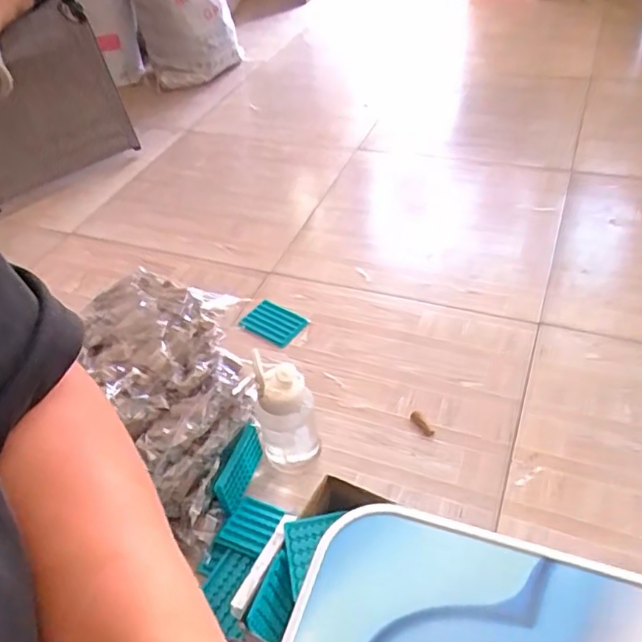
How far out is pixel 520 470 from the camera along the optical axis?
0.934 meters

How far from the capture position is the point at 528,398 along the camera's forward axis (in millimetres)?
1014

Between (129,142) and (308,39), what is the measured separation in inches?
35.90

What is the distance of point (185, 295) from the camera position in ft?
2.802

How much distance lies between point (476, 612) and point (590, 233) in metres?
1.240

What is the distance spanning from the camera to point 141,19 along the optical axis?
7.078ft

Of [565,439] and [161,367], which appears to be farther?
[565,439]

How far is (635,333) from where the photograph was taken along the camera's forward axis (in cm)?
111.2

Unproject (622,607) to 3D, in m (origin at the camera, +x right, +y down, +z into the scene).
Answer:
(0.153, 0.145, 0.296)

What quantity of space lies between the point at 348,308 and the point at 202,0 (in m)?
1.336

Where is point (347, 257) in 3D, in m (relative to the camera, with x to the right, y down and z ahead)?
(0.061, -0.150, 1.372)

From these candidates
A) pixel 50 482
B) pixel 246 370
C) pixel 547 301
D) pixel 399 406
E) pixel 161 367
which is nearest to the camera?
pixel 50 482

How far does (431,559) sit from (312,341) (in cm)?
84.8

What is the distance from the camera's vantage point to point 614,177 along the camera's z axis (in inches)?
59.44

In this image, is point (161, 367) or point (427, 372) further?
point (427, 372)

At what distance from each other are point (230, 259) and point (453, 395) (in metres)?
0.626

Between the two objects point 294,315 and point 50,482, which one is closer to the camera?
point 50,482

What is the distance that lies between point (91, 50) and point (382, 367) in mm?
1321

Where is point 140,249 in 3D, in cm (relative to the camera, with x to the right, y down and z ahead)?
(-46.0, -18.2, 149.2)

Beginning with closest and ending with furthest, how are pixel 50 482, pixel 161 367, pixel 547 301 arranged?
1. pixel 50 482
2. pixel 161 367
3. pixel 547 301

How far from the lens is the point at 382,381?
42.14 inches

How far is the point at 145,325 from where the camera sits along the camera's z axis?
836 millimetres

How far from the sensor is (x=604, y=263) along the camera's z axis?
4.182 ft
